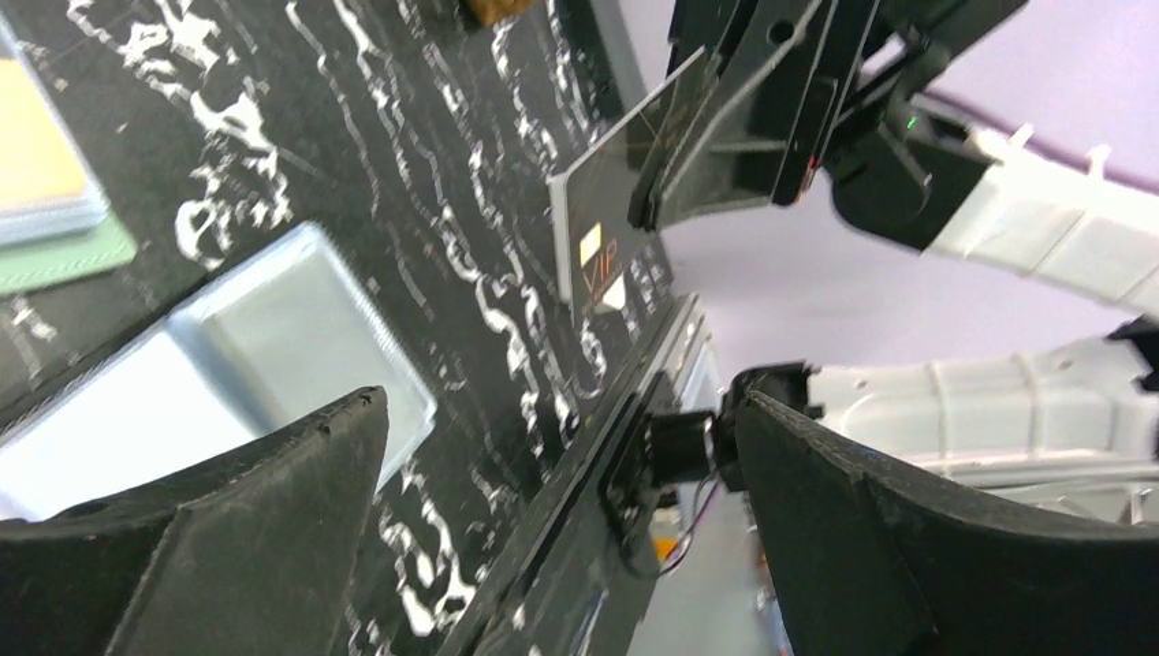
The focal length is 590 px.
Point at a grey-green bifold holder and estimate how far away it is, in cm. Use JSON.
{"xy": [41, 263], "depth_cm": 15.9}
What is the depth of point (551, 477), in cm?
38.3
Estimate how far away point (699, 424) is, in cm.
49.0
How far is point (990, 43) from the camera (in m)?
0.545
